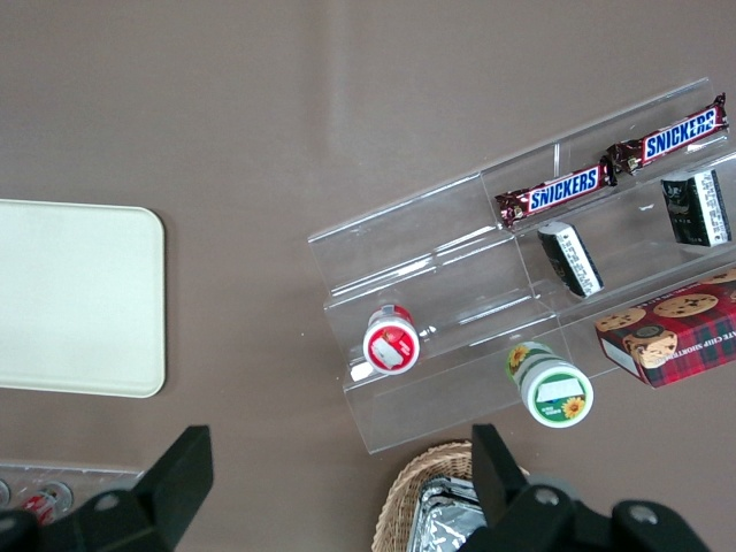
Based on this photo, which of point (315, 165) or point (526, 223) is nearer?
point (526, 223)

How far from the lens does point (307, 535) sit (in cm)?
63.9

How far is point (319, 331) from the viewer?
0.599 meters

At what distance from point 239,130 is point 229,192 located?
0.078 metres

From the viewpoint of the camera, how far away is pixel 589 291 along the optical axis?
445mm

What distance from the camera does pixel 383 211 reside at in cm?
56.9

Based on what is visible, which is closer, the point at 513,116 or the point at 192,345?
the point at 513,116

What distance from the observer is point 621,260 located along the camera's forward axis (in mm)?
562

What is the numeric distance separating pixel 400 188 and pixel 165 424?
45.3 centimetres

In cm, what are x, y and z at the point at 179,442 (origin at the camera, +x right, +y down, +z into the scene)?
(-5.4, 4.7, 12.7)

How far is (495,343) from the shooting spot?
0.573m

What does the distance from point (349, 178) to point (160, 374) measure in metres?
0.364

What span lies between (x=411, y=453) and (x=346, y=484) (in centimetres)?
9.9

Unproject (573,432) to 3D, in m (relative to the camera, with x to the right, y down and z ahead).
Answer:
(0.259, 0.210, 0.600)

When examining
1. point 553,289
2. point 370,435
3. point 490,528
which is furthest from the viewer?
point 553,289

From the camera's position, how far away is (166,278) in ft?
1.972

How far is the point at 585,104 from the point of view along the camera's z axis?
21.50 inches

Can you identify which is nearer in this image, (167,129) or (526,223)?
(526,223)

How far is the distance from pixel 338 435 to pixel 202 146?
0.416 meters

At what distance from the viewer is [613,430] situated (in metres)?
0.595

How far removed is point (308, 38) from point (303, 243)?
0.246 meters

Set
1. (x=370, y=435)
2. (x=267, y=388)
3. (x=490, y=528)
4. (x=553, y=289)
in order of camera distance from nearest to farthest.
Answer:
(x=490, y=528) → (x=370, y=435) → (x=553, y=289) → (x=267, y=388)

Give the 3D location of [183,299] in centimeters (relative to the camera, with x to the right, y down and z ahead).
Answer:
(-25.2, 3.6, 60.3)
